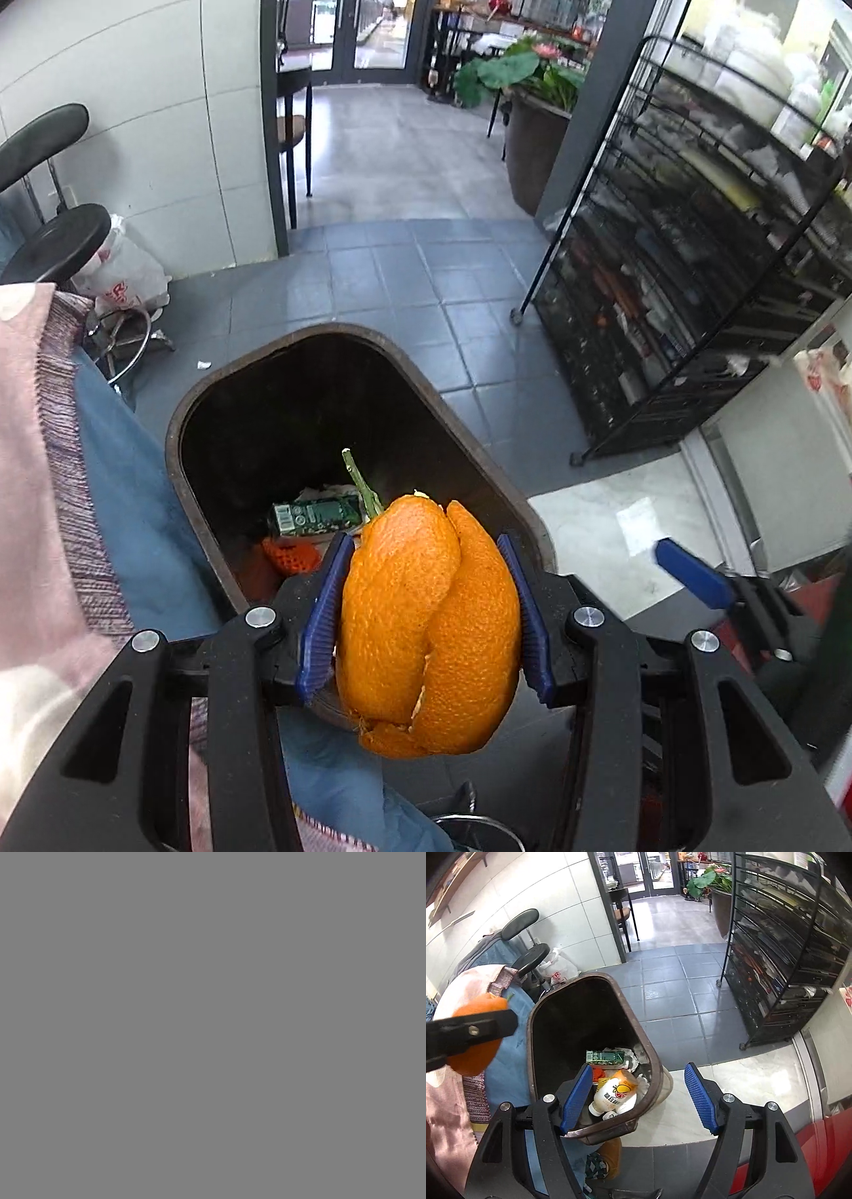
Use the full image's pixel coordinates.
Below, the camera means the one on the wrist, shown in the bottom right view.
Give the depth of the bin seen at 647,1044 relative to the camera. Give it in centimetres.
22.9 centimetres
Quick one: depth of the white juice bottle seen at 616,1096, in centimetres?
34.7 centimetres
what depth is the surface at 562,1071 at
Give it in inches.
14.2 inches
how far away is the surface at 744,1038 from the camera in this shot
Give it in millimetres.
727 millimetres
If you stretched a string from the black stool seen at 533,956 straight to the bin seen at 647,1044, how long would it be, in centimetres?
93.6 centimetres
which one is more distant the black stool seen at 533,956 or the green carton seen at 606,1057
The black stool
